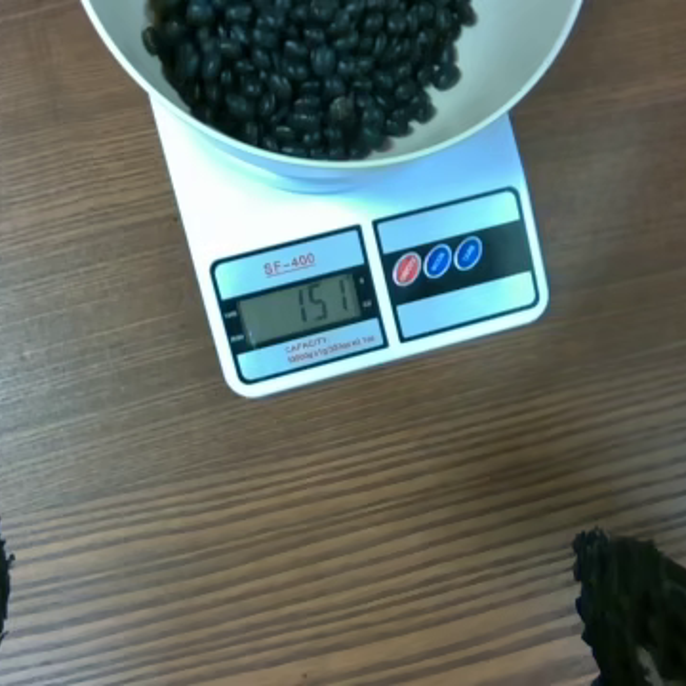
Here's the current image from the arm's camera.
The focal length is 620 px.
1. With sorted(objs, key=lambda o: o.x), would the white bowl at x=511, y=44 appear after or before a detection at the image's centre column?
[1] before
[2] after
[2] after
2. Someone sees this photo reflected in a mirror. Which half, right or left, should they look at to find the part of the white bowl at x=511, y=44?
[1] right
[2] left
[2] left
